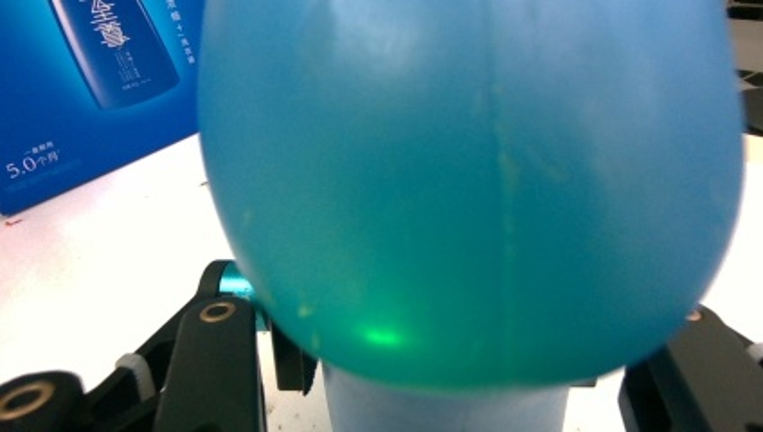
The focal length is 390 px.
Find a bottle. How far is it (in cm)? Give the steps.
Pixel: (117, 49)
Edges: (77, 60), (154, 25)
Size in the image = √((154 − 77)² + (60 − 25)²) = 85 px
Physical size ≈ 6.2 cm
Depth = focal length × physical size ÷ size in the image = 390 × 6.2 ÷ 85 = 28.4 cm
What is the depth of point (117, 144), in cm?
32.5
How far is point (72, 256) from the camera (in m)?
0.249
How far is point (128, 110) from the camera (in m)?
0.322
